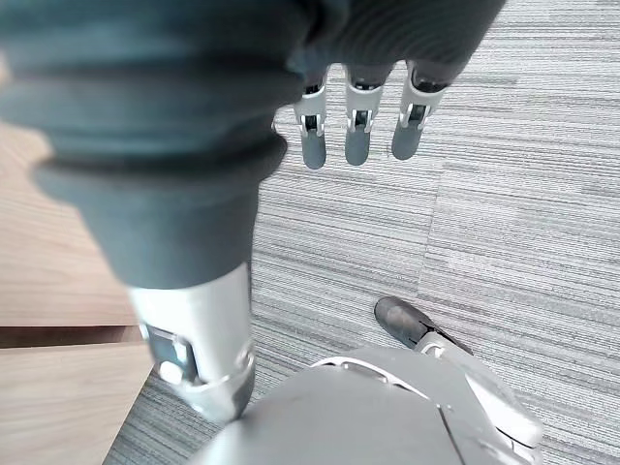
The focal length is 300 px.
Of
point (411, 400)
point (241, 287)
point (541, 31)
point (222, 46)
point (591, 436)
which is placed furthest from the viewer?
point (541, 31)

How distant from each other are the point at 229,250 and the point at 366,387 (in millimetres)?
97

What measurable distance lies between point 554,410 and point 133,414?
782 millimetres

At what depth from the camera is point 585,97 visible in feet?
1.685

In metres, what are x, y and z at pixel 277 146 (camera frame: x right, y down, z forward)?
(-0.004, -0.020, 0.061)

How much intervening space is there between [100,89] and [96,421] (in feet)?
2.226

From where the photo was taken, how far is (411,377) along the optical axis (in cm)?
15.8

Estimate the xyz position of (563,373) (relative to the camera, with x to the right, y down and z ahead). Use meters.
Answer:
(0.402, 0.189, 0.457)

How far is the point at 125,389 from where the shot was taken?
57.7cm

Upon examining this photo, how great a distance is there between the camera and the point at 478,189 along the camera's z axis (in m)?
0.543

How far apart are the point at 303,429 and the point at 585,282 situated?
58.5cm

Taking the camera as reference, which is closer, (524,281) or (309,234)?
(524,281)

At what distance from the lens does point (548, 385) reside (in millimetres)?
460

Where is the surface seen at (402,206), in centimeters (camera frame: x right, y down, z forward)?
(20.2, -7.6, 57.7)

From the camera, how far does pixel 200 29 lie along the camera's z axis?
0.040 metres

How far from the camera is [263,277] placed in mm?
637

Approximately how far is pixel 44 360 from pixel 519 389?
27.33 inches

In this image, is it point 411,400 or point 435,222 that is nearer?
point 411,400

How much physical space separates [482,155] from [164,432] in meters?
0.820

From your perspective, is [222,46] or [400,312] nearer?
[222,46]

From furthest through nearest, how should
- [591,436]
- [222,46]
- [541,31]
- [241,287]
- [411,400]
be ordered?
[541,31] → [591,436] → [411,400] → [241,287] → [222,46]

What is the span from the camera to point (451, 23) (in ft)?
0.226

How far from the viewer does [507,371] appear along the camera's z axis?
1.571 ft
